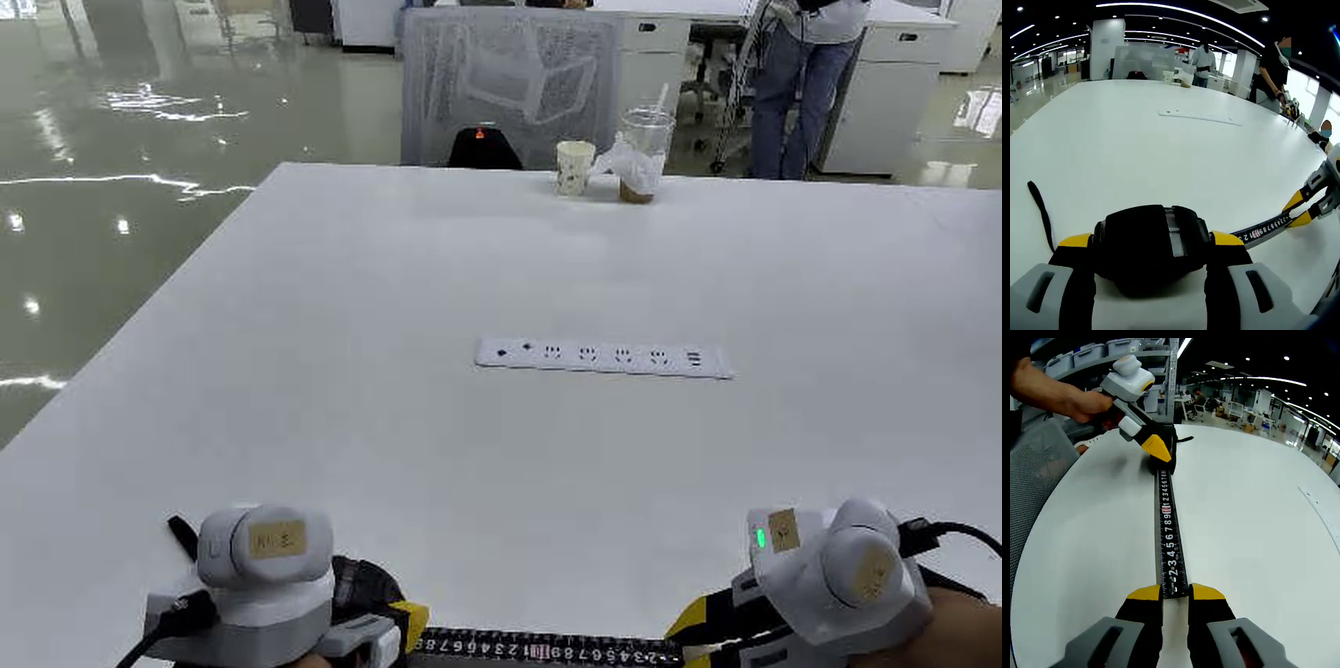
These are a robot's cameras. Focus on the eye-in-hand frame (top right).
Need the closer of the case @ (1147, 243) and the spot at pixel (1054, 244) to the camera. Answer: case @ (1147, 243)
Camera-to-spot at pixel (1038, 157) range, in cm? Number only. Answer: 19.0
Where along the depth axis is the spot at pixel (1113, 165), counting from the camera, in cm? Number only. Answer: 21.9
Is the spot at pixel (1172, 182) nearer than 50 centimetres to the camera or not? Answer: yes
